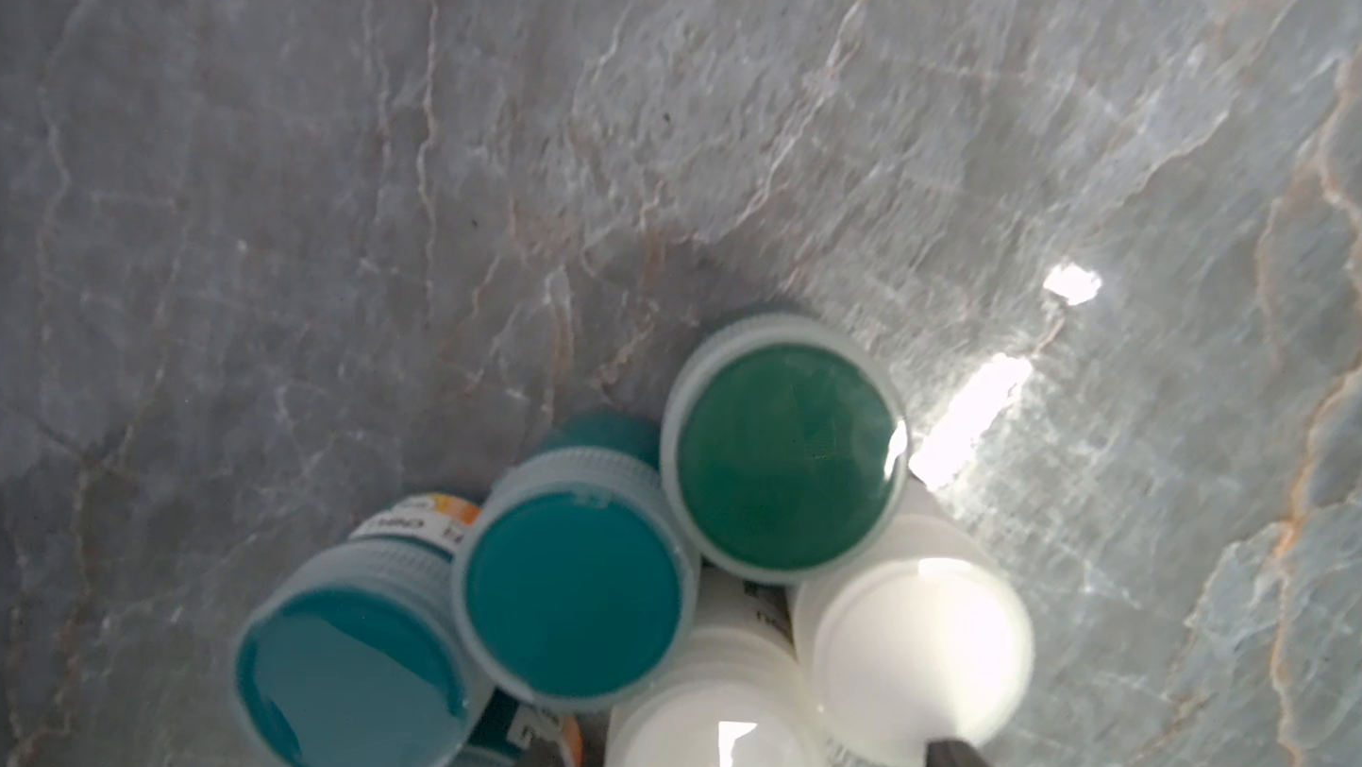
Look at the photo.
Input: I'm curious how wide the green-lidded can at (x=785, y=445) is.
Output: Looks like 0.034 m.
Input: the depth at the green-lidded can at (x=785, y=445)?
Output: Looks like 0.082 m.
